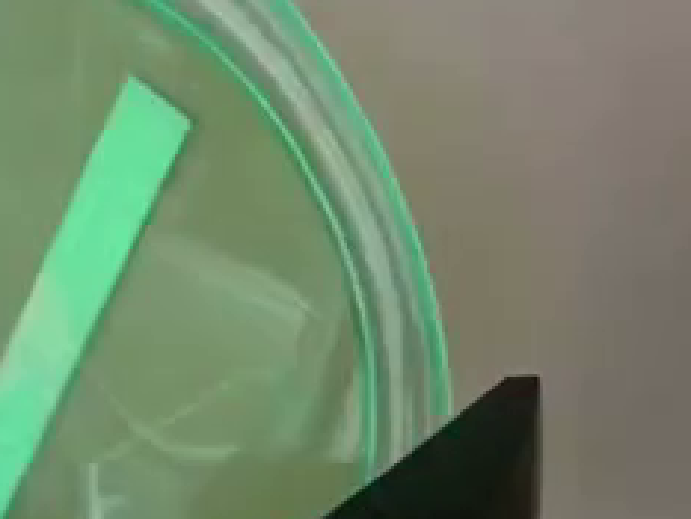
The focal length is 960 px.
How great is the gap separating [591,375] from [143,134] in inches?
2.75

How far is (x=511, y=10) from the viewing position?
0.370ft

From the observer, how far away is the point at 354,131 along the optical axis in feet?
0.41

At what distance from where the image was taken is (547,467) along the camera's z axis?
124mm

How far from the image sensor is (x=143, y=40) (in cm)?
13.9

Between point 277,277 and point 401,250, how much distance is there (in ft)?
0.07

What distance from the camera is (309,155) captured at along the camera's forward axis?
0.13 meters

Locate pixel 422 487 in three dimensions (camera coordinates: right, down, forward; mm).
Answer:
(6, 18, 77)

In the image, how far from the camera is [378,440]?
13.6cm

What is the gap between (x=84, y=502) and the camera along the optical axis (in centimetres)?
16.4

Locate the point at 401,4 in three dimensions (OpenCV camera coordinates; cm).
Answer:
(0.7, -3.1, 11.9)

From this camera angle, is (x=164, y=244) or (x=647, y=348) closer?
(x=647, y=348)

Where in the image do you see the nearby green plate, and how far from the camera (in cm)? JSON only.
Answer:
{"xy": [43, 238], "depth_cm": 15.5}

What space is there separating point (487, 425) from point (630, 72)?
4.6 cm

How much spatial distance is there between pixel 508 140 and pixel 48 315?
0.08 meters

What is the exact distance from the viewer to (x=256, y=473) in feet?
0.48

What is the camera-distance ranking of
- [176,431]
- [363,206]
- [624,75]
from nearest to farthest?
[624,75]
[363,206]
[176,431]

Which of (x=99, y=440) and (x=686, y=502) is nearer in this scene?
(x=686, y=502)
